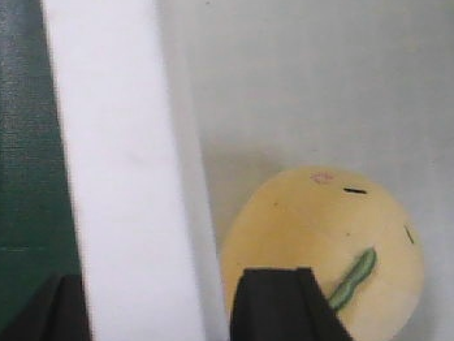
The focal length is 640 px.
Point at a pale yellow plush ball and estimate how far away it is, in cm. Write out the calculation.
Position in the image: (327, 220)
Endpoints: (234, 222), (423, 283)
Size in pixels = sqrt((423 - 234)^2 + (283 - 222)^2) = 199 px
Physical size ≈ 7.1 cm
Depth = focal length * physical size / size in pixels = 640 * 7.1 / 199 = 22.8 cm
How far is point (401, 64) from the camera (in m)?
0.31
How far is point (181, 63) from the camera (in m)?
0.09
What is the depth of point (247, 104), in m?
0.30
